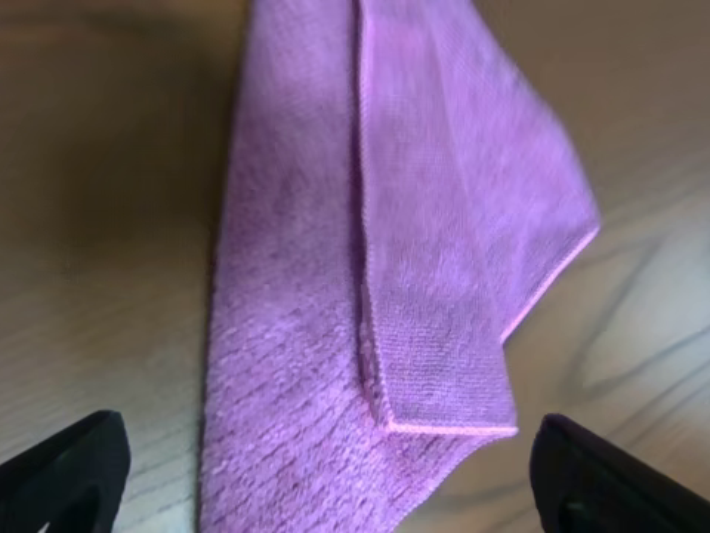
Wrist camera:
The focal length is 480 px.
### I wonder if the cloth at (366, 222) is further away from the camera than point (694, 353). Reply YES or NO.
NO.

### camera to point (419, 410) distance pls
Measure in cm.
18.9 centimeters.

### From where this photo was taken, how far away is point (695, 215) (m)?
0.286 meters.

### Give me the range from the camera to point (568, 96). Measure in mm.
254 millimeters.

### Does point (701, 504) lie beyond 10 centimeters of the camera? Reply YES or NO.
NO.

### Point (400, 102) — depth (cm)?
21.0 centimeters.

